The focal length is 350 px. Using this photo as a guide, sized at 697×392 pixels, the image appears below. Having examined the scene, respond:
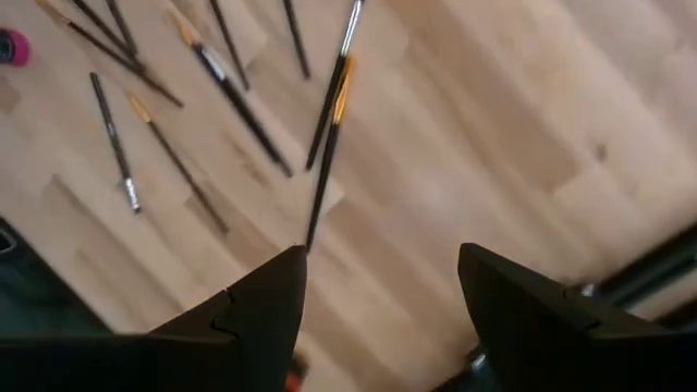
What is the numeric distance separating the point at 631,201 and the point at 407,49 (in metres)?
0.218

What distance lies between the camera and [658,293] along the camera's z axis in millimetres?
280

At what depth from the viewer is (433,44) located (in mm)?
281

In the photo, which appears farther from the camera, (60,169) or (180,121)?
(60,169)

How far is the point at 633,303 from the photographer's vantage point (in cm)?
28.0

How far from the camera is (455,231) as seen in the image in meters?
0.310

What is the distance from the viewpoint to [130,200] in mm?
358

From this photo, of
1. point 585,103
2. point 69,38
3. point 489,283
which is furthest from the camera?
point 69,38

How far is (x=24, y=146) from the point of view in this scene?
367 millimetres

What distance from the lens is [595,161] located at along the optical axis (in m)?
0.279

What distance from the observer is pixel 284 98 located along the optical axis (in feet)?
1.019

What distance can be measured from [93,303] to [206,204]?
19.8 cm

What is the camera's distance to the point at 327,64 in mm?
298

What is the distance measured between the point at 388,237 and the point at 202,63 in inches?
9.08

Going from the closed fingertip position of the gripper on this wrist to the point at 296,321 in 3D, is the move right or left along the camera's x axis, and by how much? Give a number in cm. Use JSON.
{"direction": "left", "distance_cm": 2.6}

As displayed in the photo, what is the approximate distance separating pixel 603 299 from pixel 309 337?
0.267 metres

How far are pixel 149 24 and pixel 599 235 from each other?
0.433m

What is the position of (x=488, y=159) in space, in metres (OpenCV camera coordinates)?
(0.111, -0.031, 0.293)

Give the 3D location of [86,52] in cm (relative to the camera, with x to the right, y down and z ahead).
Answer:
(-25.6, -13.7, 33.2)

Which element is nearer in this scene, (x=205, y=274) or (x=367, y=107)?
(x=367, y=107)

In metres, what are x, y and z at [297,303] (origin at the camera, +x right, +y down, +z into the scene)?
(-0.015, 0.028, 0.093)

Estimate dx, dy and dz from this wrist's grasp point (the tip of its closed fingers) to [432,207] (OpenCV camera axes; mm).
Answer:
(57, -9, 200)

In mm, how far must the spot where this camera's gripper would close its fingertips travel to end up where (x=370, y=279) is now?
233

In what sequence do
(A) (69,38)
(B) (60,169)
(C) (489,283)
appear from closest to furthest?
(C) (489,283), (A) (69,38), (B) (60,169)

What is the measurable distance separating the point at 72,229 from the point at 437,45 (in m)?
0.418

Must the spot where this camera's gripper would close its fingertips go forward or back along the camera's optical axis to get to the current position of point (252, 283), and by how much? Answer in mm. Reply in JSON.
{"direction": "back", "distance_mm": 32}

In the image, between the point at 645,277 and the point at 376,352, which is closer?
the point at 645,277
